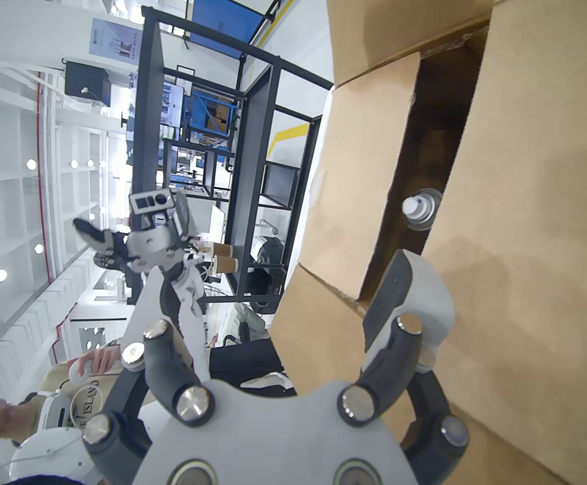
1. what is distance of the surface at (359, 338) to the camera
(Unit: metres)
0.21 m
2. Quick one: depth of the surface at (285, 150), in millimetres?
2296 mm
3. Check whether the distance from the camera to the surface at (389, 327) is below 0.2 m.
yes
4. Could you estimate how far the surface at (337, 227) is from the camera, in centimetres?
26 cm
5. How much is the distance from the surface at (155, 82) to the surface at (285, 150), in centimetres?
183 cm
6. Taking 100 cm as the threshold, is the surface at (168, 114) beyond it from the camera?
yes
